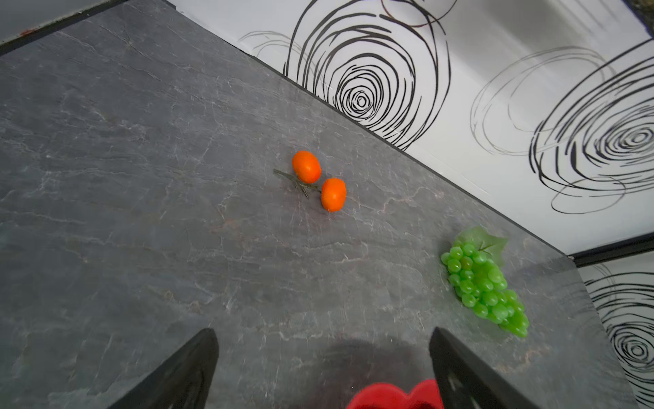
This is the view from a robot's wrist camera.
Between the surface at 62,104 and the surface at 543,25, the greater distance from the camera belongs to the surface at 543,25.
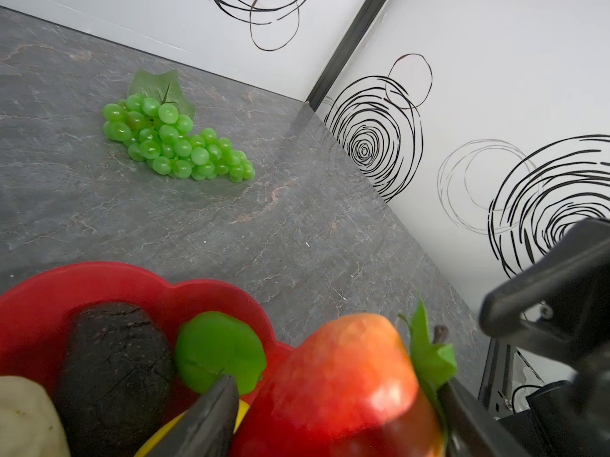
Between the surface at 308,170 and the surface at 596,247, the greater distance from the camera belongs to the surface at 308,170.
